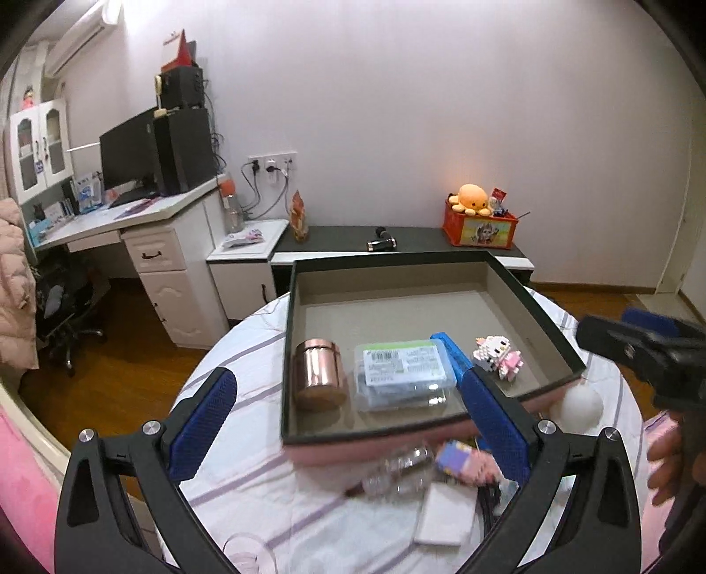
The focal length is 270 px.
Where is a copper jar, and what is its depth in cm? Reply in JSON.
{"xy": [317, 373], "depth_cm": 21.6}
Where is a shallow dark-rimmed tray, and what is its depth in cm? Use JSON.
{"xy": [388, 259], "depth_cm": 35.4}
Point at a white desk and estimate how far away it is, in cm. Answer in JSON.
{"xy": [144, 220], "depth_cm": 79.6}
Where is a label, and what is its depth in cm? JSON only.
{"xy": [403, 375], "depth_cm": 22.3}
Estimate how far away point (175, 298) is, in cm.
101.9
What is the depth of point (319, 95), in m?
1.00
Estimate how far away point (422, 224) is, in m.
1.35
